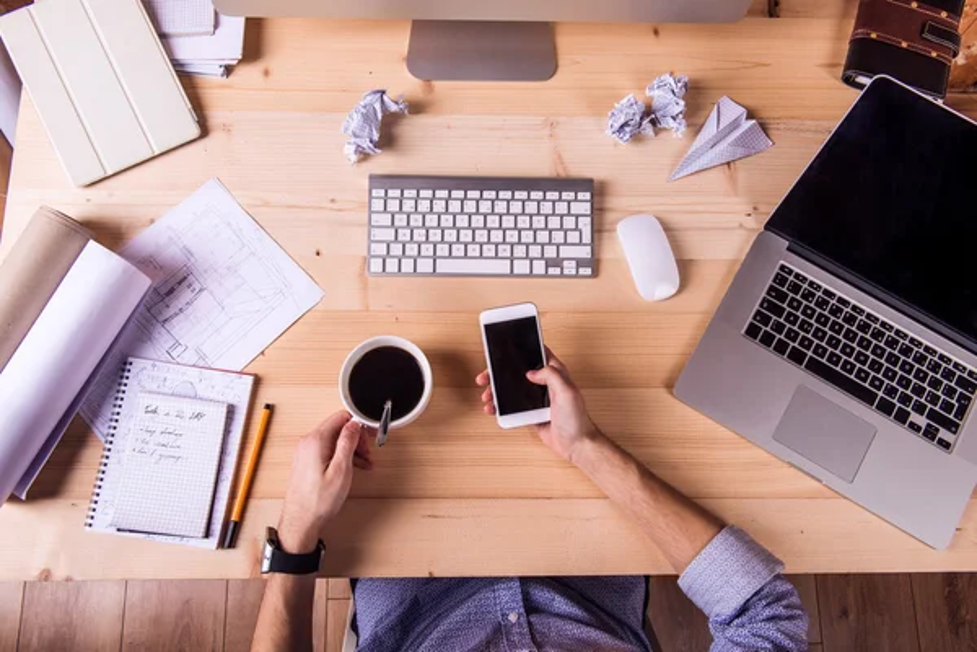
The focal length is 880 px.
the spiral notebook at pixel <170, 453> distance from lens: 101.2 cm
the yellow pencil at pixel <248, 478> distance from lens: 101.5 cm
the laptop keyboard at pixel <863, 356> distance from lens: 106.4 cm
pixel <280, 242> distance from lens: 108.0 cm
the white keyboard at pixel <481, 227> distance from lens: 108.1 cm
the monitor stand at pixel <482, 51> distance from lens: 113.1 cm
